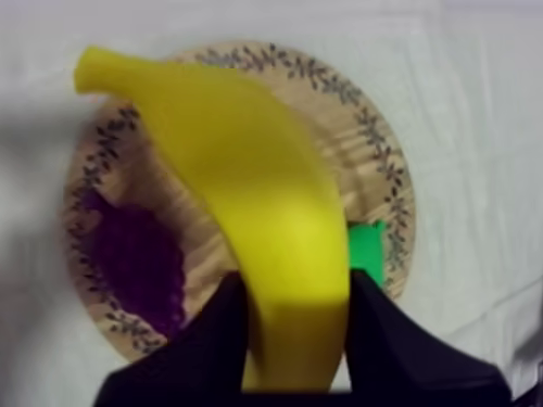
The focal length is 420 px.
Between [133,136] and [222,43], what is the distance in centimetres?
11.1

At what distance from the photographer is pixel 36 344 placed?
0.334m

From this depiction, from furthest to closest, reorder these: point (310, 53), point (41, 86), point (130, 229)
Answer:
point (310, 53), point (41, 86), point (130, 229)

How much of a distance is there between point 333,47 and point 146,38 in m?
0.178

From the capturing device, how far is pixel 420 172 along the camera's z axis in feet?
1.357

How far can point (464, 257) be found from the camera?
1.412 feet

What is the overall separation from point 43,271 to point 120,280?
98 mm

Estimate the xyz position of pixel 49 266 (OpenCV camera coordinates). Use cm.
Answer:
(-20.0, 5.6, 33.6)

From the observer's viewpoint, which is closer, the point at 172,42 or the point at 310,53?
the point at 172,42

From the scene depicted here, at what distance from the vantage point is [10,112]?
1.053ft

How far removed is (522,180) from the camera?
45.0cm

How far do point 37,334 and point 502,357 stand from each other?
53.2 cm

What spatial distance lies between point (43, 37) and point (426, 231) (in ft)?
1.391

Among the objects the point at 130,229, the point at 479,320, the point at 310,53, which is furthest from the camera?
the point at 479,320

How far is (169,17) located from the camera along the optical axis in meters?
0.349

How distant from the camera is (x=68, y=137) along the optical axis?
0.336 m

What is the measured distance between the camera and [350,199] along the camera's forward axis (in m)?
0.391

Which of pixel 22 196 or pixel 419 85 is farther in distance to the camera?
pixel 419 85

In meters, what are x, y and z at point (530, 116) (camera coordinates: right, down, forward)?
(0.328, -0.112, 0.453)

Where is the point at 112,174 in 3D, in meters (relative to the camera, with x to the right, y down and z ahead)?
(-0.135, -0.025, 0.337)

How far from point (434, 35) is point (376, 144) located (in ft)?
0.513

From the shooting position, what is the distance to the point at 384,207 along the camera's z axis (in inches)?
15.54

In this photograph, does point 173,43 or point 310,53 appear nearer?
point 173,43
